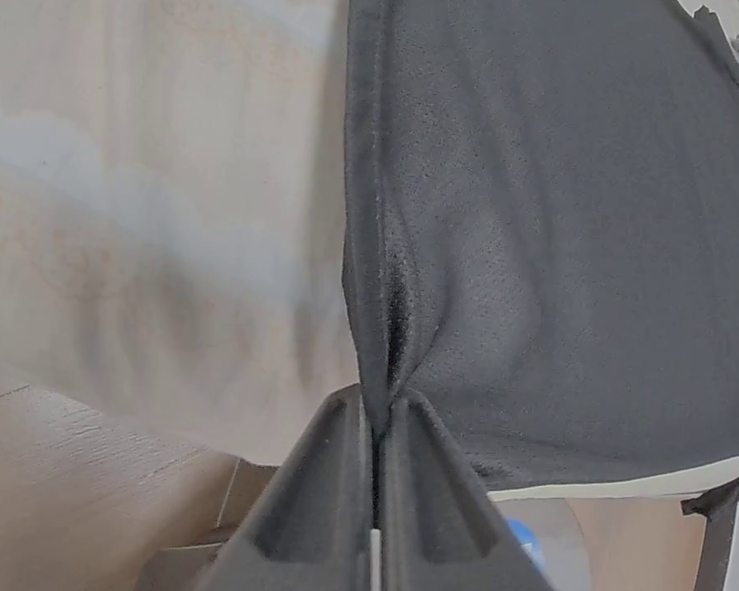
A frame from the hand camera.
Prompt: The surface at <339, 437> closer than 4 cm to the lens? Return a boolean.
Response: False

